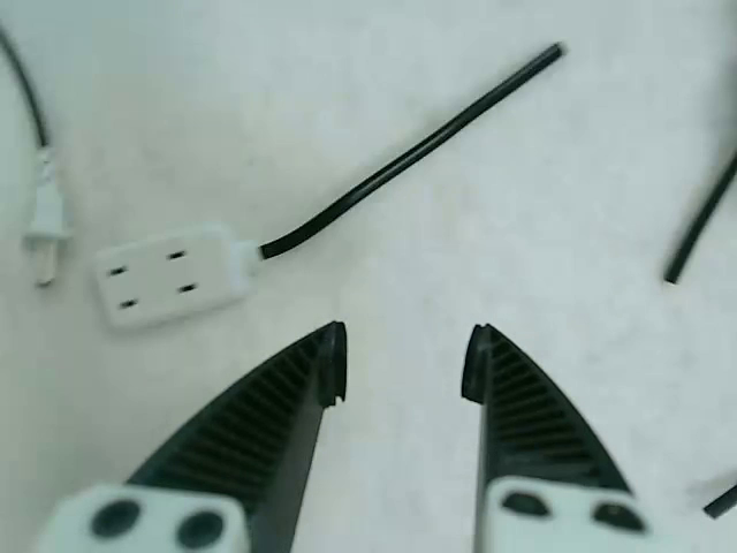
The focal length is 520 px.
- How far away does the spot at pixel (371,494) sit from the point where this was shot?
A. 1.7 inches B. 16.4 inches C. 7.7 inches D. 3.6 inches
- C
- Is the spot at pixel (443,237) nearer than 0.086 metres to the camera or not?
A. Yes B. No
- B
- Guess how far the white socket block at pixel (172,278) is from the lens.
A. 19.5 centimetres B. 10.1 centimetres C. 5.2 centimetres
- A
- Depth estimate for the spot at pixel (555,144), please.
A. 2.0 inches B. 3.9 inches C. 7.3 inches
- C
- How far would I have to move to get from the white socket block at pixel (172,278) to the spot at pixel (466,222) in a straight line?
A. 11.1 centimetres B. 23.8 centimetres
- A
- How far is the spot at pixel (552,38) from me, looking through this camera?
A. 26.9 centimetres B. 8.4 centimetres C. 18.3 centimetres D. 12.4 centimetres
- C
